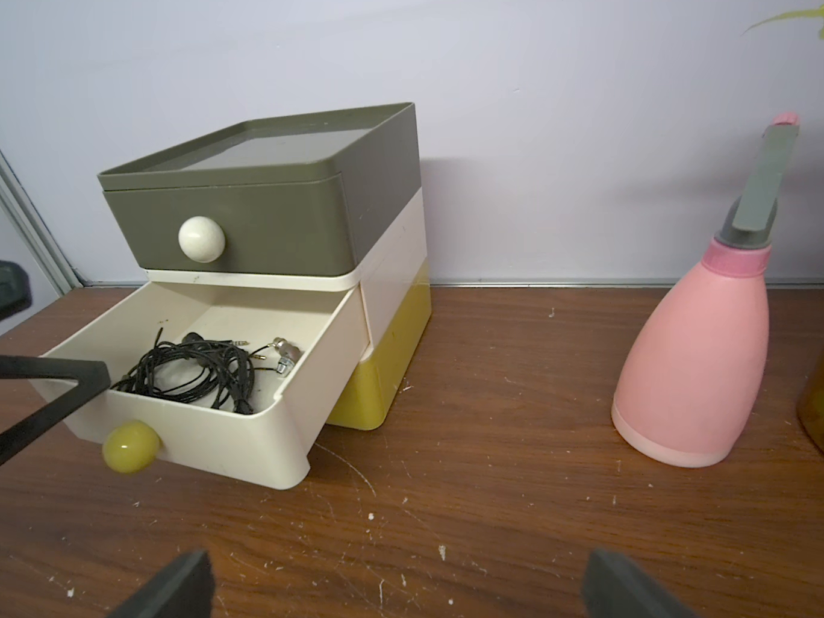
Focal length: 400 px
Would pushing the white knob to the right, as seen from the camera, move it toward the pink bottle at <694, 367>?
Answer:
Yes
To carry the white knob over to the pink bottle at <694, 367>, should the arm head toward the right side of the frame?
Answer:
Yes
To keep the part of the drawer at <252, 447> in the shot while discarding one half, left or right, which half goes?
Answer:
Right
